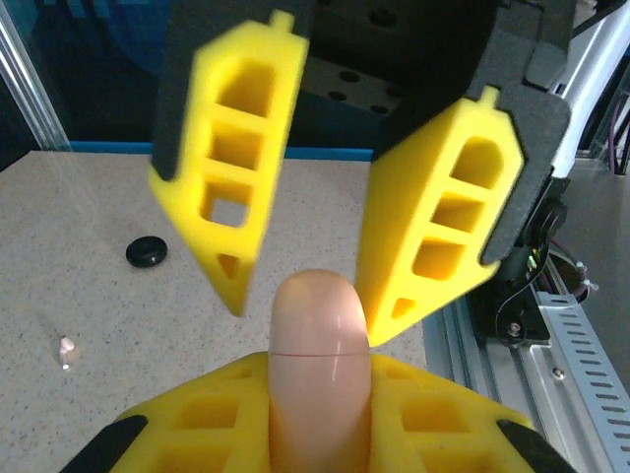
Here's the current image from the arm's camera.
Which is further into the scene, the closed pale pink charging case seen at column 316, row 365 or the table seen at column 89, row 217?
the table
Along the camera's optical axis, how much farther is pixel column 181, row 334 than pixel column 293, row 52 (mm)?
324 mm
State how much farther from the camera pixel column 158, row 313 is than pixel column 351, row 56. (in mm)
304 mm
What's the z-distance of pixel column 90, row 258 from the camera (mm)?
488 mm
